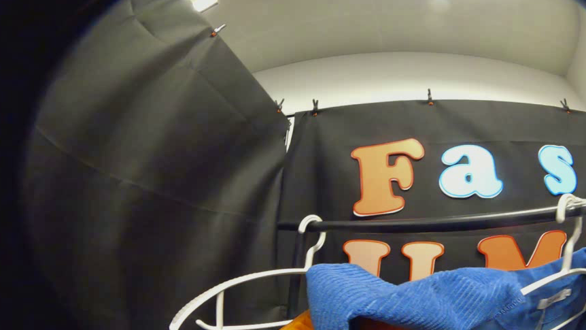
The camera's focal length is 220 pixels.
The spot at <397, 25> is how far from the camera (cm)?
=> 136.6 centimeters or so.
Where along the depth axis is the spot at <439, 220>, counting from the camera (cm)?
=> It's roughly 16.7 centimeters from the lens.
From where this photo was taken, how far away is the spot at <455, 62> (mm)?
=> Close to 1256 millimeters.
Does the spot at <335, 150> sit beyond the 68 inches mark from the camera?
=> No
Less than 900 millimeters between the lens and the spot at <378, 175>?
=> Yes
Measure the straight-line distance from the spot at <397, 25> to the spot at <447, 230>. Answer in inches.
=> They're about 79.6 inches apart.
